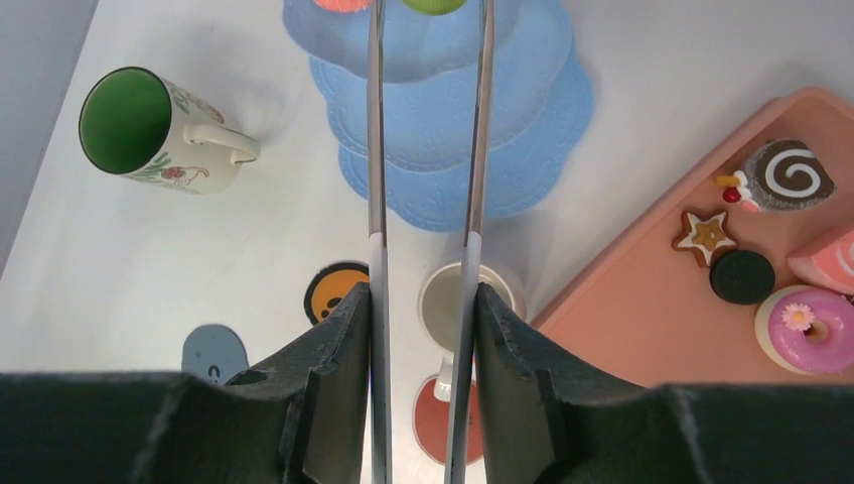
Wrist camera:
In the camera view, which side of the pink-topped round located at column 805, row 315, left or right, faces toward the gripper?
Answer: Left
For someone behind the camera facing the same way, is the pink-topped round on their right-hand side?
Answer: Yes
